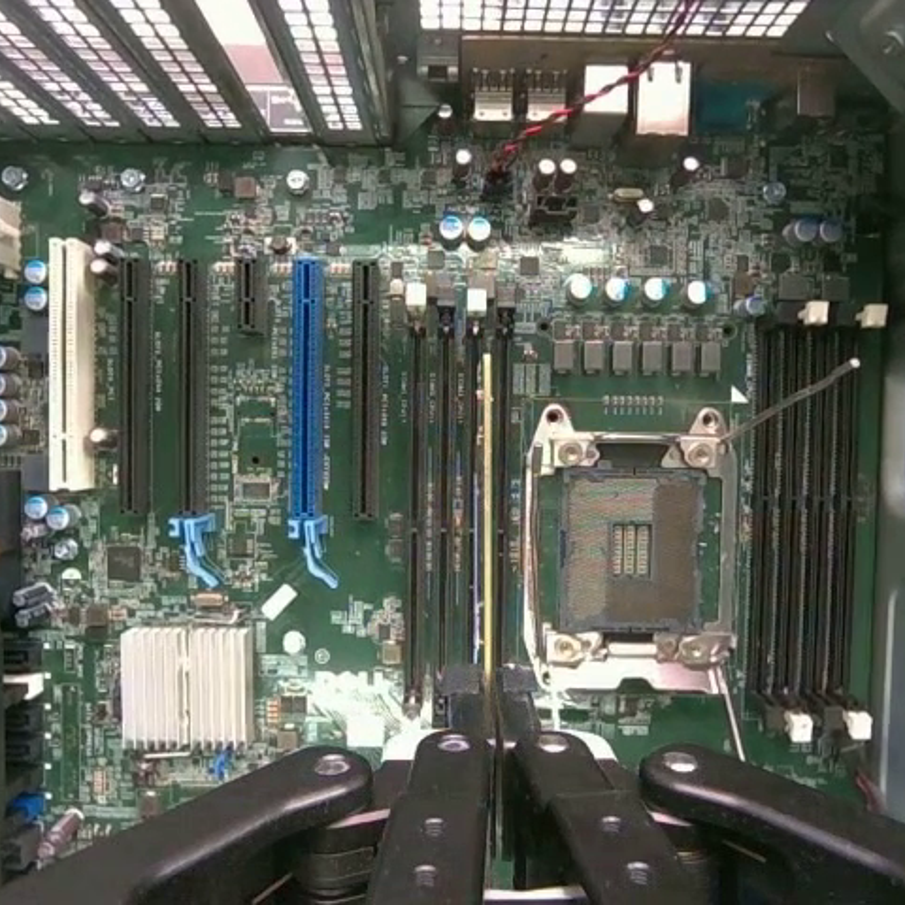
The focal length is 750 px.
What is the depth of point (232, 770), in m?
0.270
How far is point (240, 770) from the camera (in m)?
0.270
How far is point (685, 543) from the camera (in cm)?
26.8
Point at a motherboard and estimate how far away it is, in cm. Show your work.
Position in the image: (359, 425)
Opposite edges: (28, 494), (876, 464)
Span in the image = √((876 − 28)² + (494 − 464)²) = 849 px
Physical span ≈ 30.5 cm
Distance from the camera = focal length × physical span ÷ span in the image = 750 × 30.5 ÷ 849 = 26.9 cm
